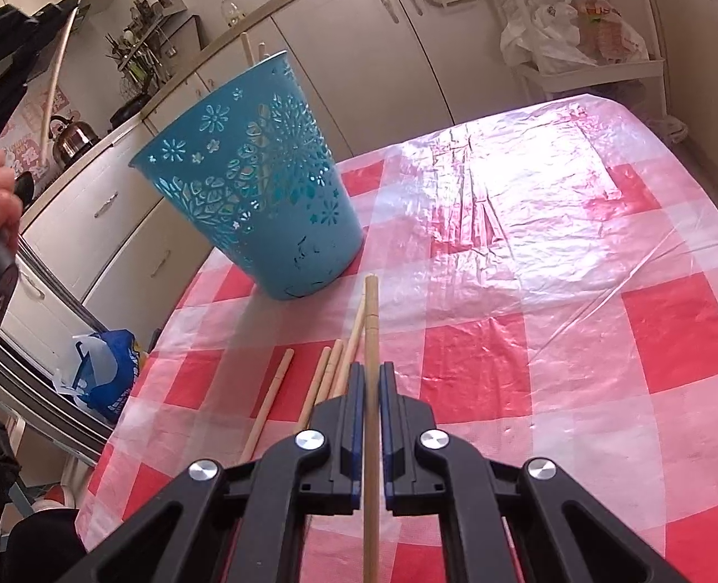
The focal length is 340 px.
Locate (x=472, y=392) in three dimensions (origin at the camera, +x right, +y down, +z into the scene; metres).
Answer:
(0.053, 0.047, 0.149)

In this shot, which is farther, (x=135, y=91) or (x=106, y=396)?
(x=135, y=91)

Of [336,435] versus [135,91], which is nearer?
[336,435]

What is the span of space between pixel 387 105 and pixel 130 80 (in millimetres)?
1551

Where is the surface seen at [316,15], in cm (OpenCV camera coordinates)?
(-13.4, -81.5, 76.1)

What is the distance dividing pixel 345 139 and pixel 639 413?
1169mm

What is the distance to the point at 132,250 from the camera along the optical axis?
109.9cm

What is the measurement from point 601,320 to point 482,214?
0.118 meters

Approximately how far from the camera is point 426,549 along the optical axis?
10.8 centimetres

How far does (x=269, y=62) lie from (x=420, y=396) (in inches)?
8.03

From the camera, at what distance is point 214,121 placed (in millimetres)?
159

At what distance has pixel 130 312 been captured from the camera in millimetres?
1067

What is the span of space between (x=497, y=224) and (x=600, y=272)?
8.1cm

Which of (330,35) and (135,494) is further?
(330,35)

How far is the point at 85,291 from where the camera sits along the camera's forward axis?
91.3 cm

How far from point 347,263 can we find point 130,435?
0.832ft

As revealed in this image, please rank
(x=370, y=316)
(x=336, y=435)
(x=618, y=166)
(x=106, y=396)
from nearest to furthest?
(x=336, y=435), (x=370, y=316), (x=618, y=166), (x=106, y=396)

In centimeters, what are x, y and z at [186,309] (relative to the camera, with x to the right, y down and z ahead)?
(-18.9, 2.0, 34.2)

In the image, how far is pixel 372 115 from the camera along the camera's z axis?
1005 mm

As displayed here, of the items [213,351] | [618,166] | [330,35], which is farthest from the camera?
[330,35]

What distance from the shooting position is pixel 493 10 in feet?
2.055

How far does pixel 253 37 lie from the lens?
840mm

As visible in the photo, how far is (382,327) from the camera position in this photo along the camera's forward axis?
0.668 ft
